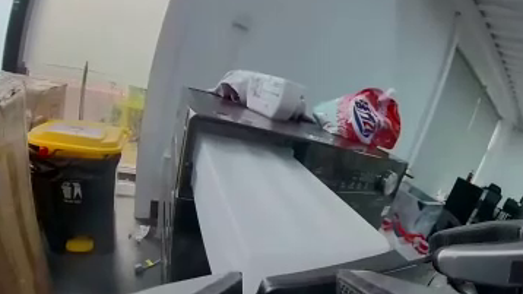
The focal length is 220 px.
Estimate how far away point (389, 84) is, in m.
1.625
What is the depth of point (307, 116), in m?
0.708
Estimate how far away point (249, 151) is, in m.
0.332
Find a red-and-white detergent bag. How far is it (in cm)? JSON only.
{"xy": [367, 116], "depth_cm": 63.2}
